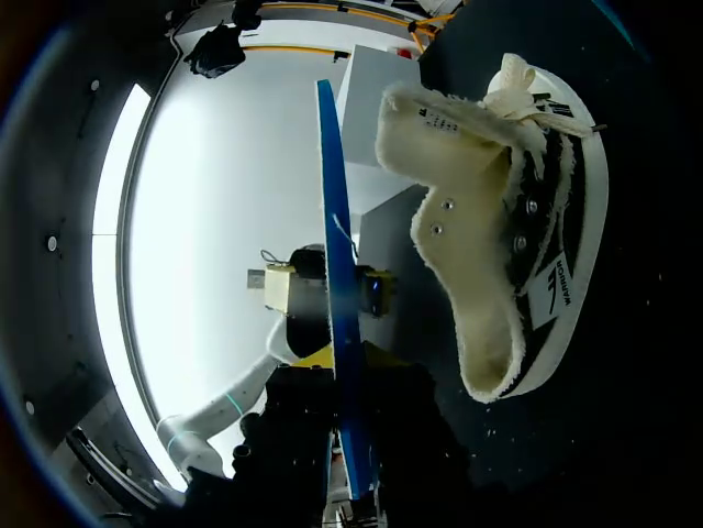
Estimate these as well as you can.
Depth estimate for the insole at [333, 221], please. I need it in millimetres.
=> 97 millimeters
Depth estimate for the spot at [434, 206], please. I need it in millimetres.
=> 144 millimeters
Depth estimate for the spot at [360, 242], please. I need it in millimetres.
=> 720 millimeters
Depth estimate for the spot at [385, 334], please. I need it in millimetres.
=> 453 millimeters
